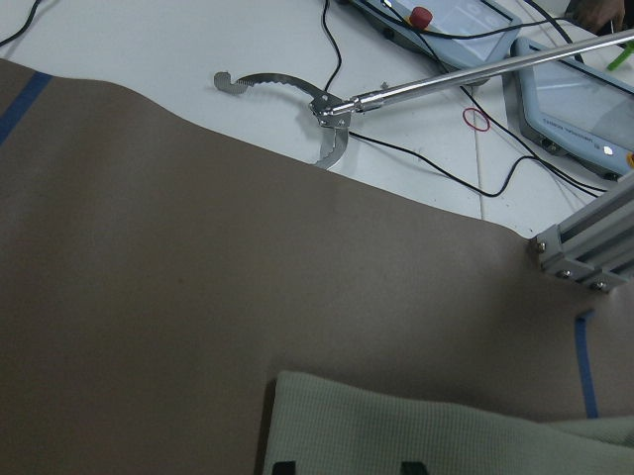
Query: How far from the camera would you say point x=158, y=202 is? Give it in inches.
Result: 10.7 inches
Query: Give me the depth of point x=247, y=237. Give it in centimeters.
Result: 28.0 centimeters
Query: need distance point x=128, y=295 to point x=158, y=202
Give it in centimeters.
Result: 6.1 centimeters
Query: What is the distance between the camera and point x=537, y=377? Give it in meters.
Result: 0.303 meters
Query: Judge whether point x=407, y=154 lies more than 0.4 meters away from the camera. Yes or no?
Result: yes
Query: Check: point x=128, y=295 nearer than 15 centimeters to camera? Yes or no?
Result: no
